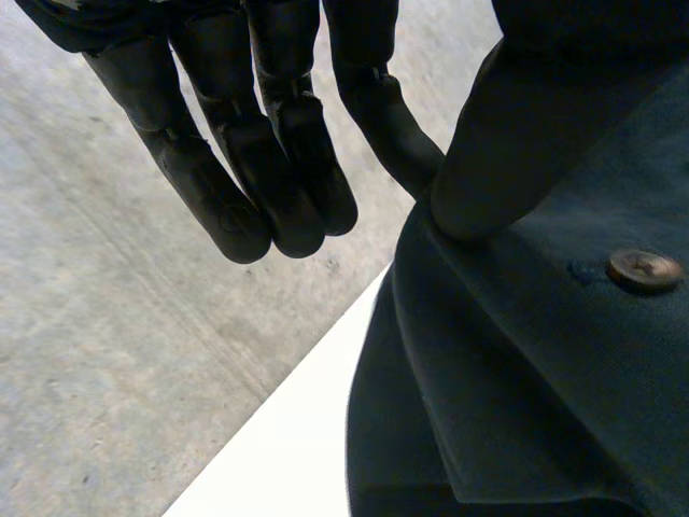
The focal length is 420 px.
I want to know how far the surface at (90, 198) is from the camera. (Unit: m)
0.512 m
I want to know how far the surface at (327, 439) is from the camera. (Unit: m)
0.455 m
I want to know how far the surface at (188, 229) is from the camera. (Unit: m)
0.570 m
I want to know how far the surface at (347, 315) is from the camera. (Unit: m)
0.673 m
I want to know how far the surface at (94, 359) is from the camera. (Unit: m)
0.499 m
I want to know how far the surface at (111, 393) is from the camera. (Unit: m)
0.506 m
